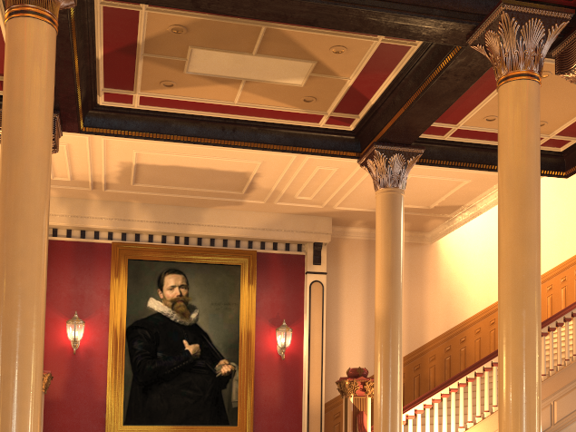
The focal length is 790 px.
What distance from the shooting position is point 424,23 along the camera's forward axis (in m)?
7.24

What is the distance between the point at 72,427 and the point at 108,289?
2.43 m

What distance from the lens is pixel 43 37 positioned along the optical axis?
6.11 meters

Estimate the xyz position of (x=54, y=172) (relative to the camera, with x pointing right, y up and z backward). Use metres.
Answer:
(-3.52, 0.61, -12.38)

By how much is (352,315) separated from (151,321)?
3759 millimetres

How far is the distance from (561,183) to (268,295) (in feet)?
21.8

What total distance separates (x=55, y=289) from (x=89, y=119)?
4.71 metres

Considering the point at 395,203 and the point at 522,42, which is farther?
the point at 395,203

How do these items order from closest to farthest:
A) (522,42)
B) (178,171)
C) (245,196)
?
(522,42) < (178,171) < (245,196)

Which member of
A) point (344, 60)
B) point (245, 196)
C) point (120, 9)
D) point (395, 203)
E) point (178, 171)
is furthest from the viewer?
point (245, 196)

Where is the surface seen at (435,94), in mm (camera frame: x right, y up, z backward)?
(1518, 1225, -8593)

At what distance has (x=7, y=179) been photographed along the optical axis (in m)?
5.78

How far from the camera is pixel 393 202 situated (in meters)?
9.87

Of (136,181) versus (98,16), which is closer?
(98,16)

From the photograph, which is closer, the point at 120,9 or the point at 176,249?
the point at 120,9

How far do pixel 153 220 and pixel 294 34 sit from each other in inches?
252

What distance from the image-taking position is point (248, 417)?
13563 millimetres

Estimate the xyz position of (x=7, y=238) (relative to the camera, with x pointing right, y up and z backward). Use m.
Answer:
(-1.96, -0.16, -5.65)

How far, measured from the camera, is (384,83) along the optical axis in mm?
9069

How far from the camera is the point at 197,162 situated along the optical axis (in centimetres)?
1190

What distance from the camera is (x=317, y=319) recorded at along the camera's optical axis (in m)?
14.3

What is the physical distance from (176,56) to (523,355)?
469cm

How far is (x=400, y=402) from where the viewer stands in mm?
9256
